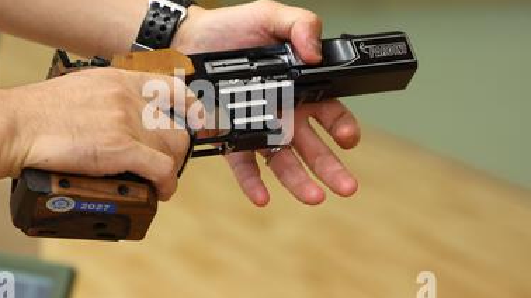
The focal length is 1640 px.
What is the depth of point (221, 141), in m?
1.082
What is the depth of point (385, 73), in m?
1.150
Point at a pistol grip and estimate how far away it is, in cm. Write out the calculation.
Location: (82, 205)
Endpoints: (10, 201), (156, 210)
Apparent size = sqrt((156 - 10)^2 + (210 - 201)^2) = 146 px
True size: about 9.0 cm
Depth = focal length * true size / apparent size = 1640 * 9.0 / 146 = 101.1 cm
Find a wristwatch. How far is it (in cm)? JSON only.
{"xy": [162, 21], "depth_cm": 123.5}
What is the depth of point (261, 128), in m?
1.095
